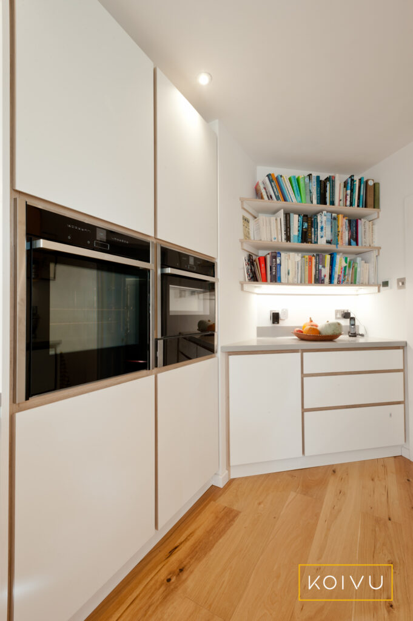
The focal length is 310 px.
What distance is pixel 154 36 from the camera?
4.98 feet

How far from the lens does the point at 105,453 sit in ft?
3.89

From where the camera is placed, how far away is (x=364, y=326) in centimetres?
300

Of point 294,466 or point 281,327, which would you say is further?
point 281,327

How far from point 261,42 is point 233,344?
1699 mm

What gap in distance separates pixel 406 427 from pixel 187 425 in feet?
6.19

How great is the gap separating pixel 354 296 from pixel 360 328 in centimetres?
32

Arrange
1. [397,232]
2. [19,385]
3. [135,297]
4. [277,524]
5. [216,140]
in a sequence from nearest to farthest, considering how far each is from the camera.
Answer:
1. [19,385]
2. [135,297]
3. [277,524]
4. [216,140]
5. [397,232]

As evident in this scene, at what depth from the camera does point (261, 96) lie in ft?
6.35

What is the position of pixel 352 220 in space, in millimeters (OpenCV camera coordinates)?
(1301, -805, 2799)

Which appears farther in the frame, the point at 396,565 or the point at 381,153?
the point at 381,153

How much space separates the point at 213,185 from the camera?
6.75 feet

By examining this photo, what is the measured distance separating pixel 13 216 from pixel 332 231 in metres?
2.45

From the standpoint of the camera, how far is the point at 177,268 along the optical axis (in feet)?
5.39

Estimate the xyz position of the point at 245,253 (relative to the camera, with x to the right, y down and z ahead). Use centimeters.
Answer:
(31, -45, 250)

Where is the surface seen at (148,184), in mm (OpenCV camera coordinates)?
(-267, -587, 1453)

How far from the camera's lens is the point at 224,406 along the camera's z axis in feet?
6.88

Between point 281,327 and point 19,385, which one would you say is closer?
point 19,385

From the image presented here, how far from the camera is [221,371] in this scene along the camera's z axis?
209 centimetres

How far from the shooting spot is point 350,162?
278 cm

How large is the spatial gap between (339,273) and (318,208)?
22.8 inches

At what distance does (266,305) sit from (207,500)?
163 cm

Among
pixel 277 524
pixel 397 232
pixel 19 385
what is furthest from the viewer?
pixel 397 232
